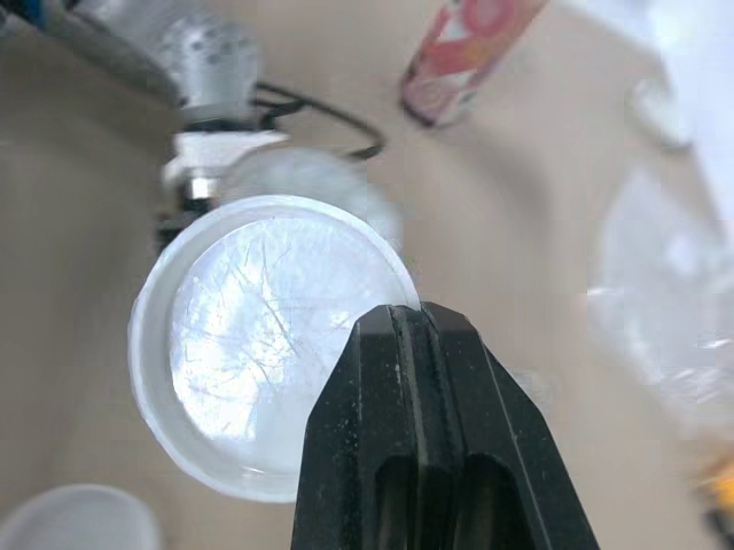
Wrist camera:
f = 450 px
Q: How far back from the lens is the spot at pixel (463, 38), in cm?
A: 35.0 centimeters
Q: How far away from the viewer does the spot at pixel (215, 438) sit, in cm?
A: 10.8 centimeters
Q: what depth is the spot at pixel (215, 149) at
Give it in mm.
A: 225 millimeters
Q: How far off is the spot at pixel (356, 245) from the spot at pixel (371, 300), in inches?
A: 0.6 inches
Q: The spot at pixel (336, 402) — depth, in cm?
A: 6.6 centimeters
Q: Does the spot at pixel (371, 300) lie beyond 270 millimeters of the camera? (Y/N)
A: N
